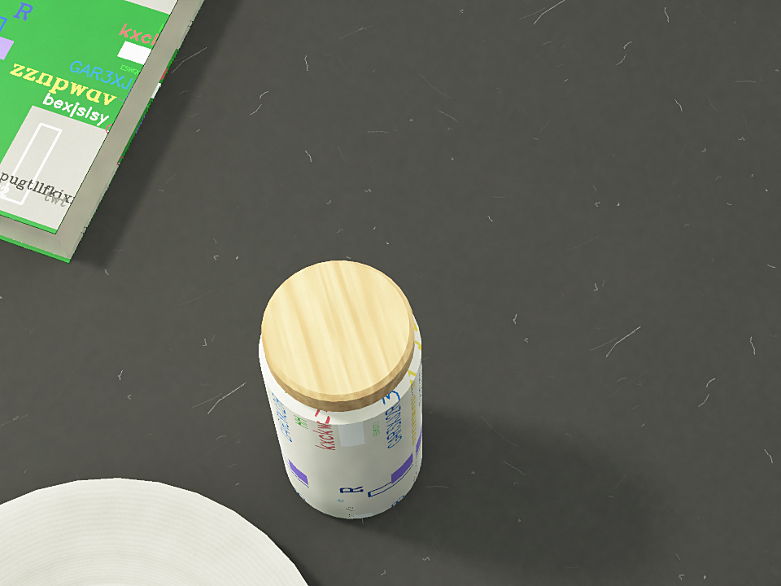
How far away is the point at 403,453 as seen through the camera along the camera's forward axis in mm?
692

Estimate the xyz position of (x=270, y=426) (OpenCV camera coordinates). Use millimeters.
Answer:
(-56, 63, 766)

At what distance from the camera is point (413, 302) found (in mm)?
791

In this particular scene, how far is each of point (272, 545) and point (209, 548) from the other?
29mm

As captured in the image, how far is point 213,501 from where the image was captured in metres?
0.73

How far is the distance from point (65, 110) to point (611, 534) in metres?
0.33

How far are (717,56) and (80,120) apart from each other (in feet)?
1.08

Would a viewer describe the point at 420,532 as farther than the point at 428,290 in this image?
No

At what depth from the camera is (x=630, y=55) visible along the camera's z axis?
0.85 meters

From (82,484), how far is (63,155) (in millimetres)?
164

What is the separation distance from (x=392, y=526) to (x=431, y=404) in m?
0.06

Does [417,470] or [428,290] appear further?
[428,290]

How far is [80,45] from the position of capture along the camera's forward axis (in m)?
0.82

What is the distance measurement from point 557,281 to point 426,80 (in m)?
0.13

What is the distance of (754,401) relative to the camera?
0.77 meters

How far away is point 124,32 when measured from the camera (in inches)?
32.31

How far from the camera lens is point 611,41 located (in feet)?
2.79

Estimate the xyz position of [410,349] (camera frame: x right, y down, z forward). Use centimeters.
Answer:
(0.8, 2.2, 62.0)

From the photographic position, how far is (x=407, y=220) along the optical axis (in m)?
0.81

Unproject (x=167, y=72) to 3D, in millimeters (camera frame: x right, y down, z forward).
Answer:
(-116, -115, 848)
